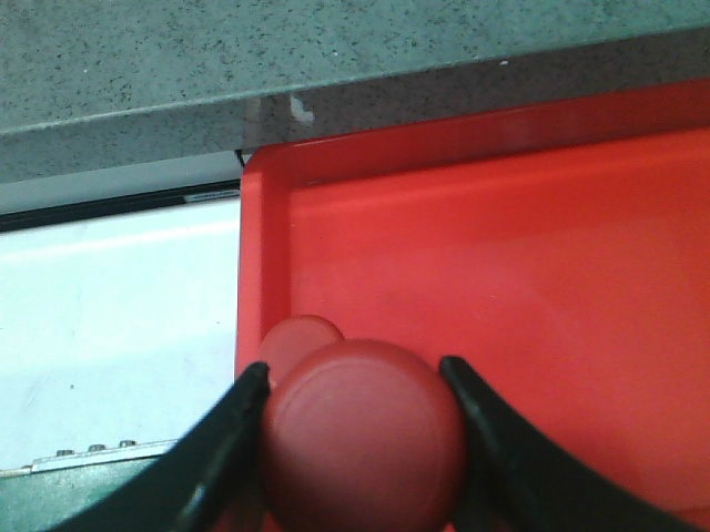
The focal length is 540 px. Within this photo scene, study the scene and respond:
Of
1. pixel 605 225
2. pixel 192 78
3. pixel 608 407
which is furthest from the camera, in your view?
pixel 605 225

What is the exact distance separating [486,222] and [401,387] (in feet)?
0.849

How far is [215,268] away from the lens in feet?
1.143

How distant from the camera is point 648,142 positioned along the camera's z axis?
347 mm

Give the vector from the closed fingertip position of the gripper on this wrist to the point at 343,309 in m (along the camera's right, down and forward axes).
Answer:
(-0.008, 0.001, 0.201)

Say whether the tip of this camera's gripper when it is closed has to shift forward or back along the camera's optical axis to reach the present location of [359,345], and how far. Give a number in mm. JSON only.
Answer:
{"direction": "back", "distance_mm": 19}

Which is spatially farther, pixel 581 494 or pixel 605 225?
pixel 605 225

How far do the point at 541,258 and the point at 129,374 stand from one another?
0.811 ft

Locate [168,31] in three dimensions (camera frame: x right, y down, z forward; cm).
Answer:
(-10.8, -13.0, 32.4)

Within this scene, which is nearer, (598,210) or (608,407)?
(608,407)

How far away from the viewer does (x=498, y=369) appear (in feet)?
0.945

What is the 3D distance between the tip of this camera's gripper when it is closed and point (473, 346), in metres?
0.191

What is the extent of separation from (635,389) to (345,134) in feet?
0.688

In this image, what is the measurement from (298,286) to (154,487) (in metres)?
0.260

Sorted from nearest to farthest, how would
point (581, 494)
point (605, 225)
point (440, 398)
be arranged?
point (581, 494), point (440, 398), point (605, 225)

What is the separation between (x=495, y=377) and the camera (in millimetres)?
286

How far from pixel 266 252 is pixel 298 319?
0.090 m

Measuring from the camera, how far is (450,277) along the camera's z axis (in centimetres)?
31.9

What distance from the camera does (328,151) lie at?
1.126ft

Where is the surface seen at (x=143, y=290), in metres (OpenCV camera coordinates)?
(-0.131, 0.024, 0.347)

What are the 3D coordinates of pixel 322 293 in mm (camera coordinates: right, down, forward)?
(-17, 24, 325)

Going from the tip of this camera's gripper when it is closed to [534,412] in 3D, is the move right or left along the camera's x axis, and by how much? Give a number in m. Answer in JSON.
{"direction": "right", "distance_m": 0.088}

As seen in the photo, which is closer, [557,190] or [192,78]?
[192,78]

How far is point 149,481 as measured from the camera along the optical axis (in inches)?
2.84

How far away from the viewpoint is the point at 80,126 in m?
0.297

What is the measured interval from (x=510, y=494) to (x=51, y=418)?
0.310m

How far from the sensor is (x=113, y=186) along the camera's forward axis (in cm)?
36.7
